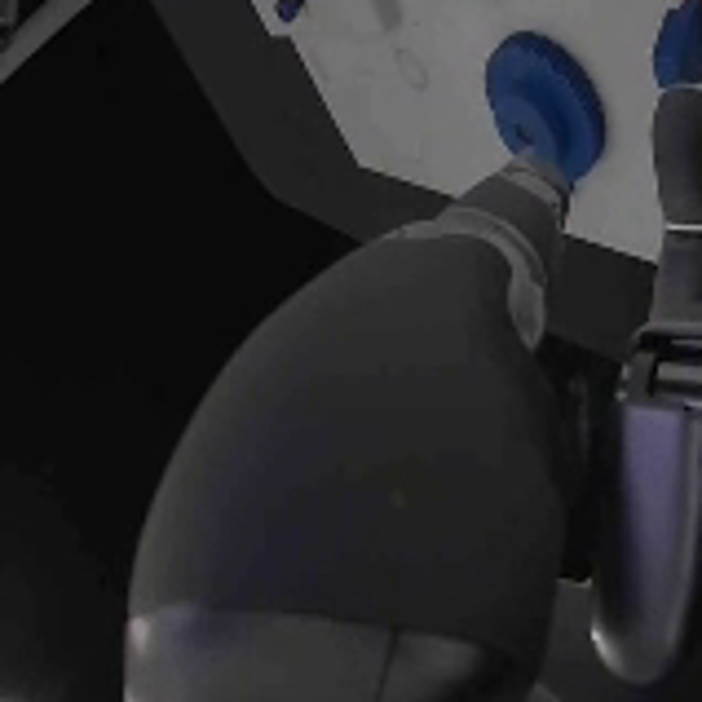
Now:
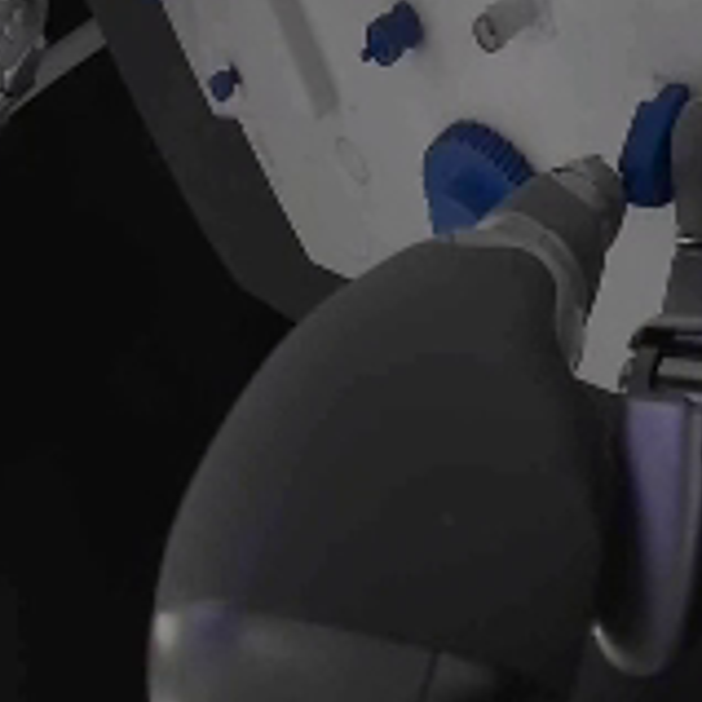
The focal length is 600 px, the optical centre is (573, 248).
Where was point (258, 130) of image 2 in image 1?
[313, 49]
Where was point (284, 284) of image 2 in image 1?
[328, 193]
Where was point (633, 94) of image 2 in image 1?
[665, 6]
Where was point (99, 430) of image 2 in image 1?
[131, 357]
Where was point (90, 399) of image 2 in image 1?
[121, 328]
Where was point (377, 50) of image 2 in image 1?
out of view
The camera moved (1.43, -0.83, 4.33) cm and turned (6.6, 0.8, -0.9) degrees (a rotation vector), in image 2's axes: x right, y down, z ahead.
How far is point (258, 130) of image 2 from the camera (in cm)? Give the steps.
Match in image 1: (313, 49)
Lens distortion: too large to triangulate
Depth ≈ 32.4 cm
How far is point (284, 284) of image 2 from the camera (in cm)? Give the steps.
Match in image 1: (328, 193)
Lens distortion: too large to triangulate
Depth ≈ 47.0 cm
